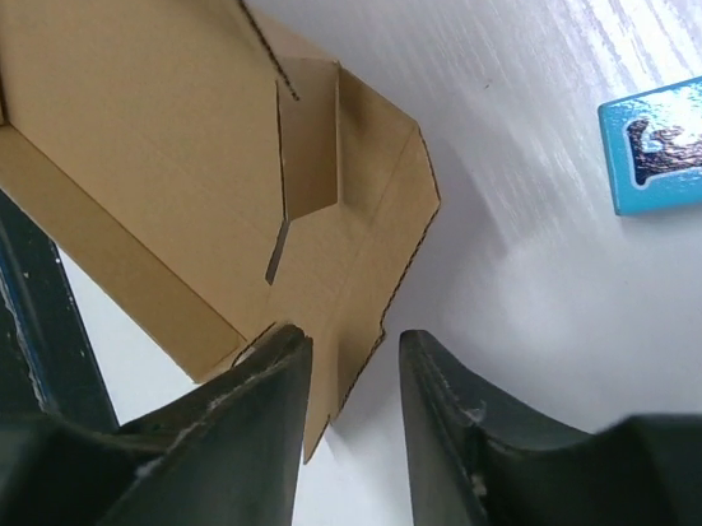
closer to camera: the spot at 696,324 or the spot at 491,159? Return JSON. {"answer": "spot at 696,324"}
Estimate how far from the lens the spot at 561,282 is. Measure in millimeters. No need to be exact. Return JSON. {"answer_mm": 151}
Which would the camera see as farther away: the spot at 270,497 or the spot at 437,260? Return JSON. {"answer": "spot at 437,260"}
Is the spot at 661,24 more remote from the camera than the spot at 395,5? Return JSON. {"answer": false}
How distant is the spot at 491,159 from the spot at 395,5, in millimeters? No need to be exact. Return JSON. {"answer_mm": 62}
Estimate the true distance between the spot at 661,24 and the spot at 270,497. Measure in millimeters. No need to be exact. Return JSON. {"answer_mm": 150}
